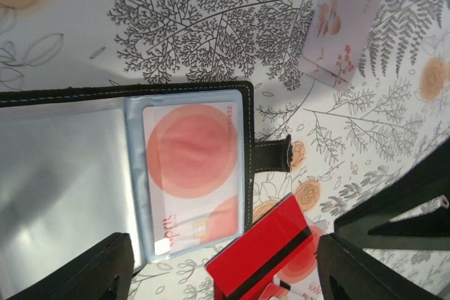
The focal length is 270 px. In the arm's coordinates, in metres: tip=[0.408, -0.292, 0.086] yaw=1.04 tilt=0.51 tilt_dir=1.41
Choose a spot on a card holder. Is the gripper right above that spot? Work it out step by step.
Card holder: at (60, 148)
Where the gripper would land: (173, 186)
Error right in the image ~ -0.052 m
Error up in the image ~ 0.027 m
Image right, in the arm's axes = (cos(yaw), sin(yaw)) = (cos(1.04), sin(1.04)) = (0.506, 0.862)
Image up, in the arm's axes = (-sin(yaw), cos(yaw)) = (-0.862, 0.506)
Move = error right * image right + error up * image up = -0.052 * (0.506, 0.862) + 0.027 * (-0.862, 0.506) = (-0.050, -0.031) m
New position = tip + move = (0.408, -0.292) + (-0.050, -0.031) = (0.358, -0.323) m
Length of the move = sqrt((-0.050)**2 + (-0.031)**2) = 0.059 m
Lined up (within 0.02 m)? 0.059 >= 0.02, so no
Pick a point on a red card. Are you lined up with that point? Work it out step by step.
Red card: at (244, 265)
Where the gripper would land: (173, 186)
Error right in the image ~ 0.054 m
Error up in the image ~ -0.080 m
Image right, in the arm's axes = (cos(yaw), sin(yaw)) = (cos(1.04), sin(1.04)) = (0.506, 0.862)
Image up, in the arm's axes = (-sin(yaw), cos(yaw)) = (-0.862, 0.506)
Move = error right * image right + error up * image up = 0.054 * (0.506, 0.862) + (-0.080) * (-0.862, 0.506) = (0.096, 0.006) m
New position = tip + move = (0.408, -0.292) + (0.096, 0.006) = (0.504, -0.286) m
Length of the move = sqrt(0.096**2 + 0.006**2) = 0.096 m
Lined up (within 0.02 m)? 0.096 >= 0.02, so no
